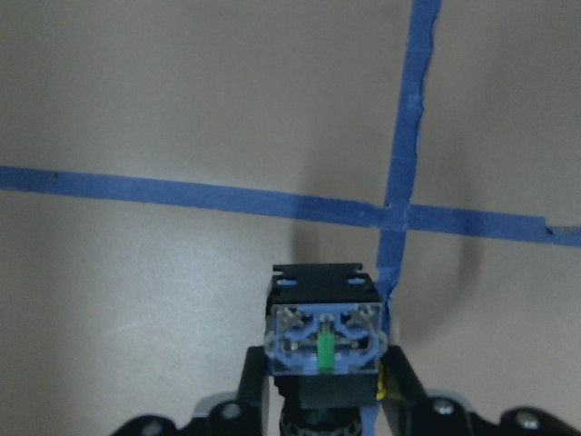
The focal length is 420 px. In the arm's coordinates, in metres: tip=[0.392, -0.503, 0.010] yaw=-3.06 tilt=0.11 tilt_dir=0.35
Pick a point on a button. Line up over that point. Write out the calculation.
Button: at (324, 338)
Going straight down, the gripper lands at: (323, 371)
Offset right in the picture ~ 0.002 m
Offset up in the picture ~ 0.023 m
Picture right, in the arm's axes = (cos(yaw), sin(yaw)) = (cos(-3.06), sin(-3.06)) = (-0.997, -0.082)
Picture up, in the arm's axes = (-sin(yaw), cos(yaw)) = (0.082, -0.997)
Move = offset right * picture right + offset up * picture up = 0.002 * (-0.997, -0.082) + 0.023 * (0.082, -0.997) = (0.000, -0.023) m
New position = tip + move = (0.392, -0.503) + (0.000, -0.023) = (0.392, -0.526) m
Length of the move = sqrt(0.000**2 + (-0.023)**2) = 0.023 m
Lined up already (within 0.02 m)? 0.023 >= 0.02, so no
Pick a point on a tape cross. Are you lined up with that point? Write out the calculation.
Tape cross: at (397, 218)
Going straight down, the gripper lands at: (323, 371)
Offset right in the picture ~ 0.029 m
Offset up in the picture ~ 0.057 m
Picture right, in the arm's axes = (cos(yaw), sin(yaw)) = (cos(-3.06), sin(-3.06)) = (-0.997, -0.082)
Picture up, in the arm's axes = (-sin(yaw), cos(yaw)) = (0.082, -0.997)
Move = offset right * picture right + offset up * picture up = 0.029 * (-0.997, -0.082) + 0.057 * (0.082, -0.997) = (-0.024, -0.059) m
New position = tip + move = (0.392, -0.503) + (-0.024, -0.059) = (0.368, -0.562) m
Length of the move = sqrt((-0.024)**2 + (-0.059)**2) = 0.064 m
Lined up (within 0.02 m)? 0.064 >= 0.02, so no
